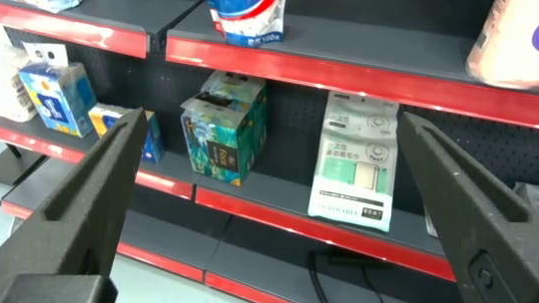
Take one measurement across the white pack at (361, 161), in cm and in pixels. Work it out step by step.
Physical size ~ 16.5 cm
Endpoints: (318, 154), (395, 167)
Size in the image = sqrt((395 - 318)**2 + (167 - 154)**2) = 78 px
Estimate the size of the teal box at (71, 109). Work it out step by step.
Physical size ~ 19.1 cm
Endpoints: (48, 65), (84, 134)
Size in the image = sqrt((84 - 48)**2 + (134 - 65)**2) = 78 px
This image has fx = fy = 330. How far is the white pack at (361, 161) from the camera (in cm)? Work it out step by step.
Depth = focal length * physical size / size in the image = 330 * 16.5 / 78 = 69.8 cm
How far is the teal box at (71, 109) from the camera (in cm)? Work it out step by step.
Depth = focal length * physical size / size in the image = 330 * 19.1 / 78 = 80.8 cm
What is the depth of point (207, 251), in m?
0.985
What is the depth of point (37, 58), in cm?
80.4
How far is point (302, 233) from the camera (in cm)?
70.5
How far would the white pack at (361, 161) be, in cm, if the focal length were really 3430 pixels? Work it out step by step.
Depth = focal length * physical size / size in the image = 3430 * 16.5 / 78 = 725.6 cm
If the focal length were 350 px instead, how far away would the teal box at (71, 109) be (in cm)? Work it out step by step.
Depth = focal length * physical size / size in the image = 350 * 19.1 / 78 = 85.7 cm
